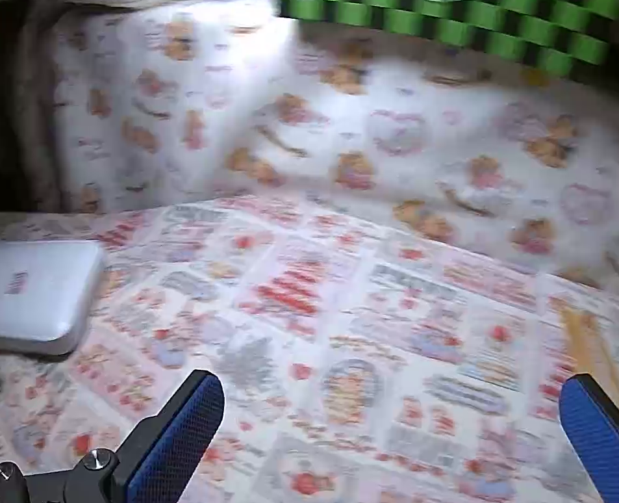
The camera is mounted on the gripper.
the point at (141, 225) to the point at (610, 442) depth separation - 0.25m.
the point at (238, 2) to the point at (493, 103) depth separation - 0.03m.
depth reading for the point at (340, 298) - 0.23m.
viewer distance to the point at (280, 245) - 0.27m.
depth of the point at (250, 184) - 0.31m.
dist the point at (250, 184) to the point at (238, 2) - 0.14m.
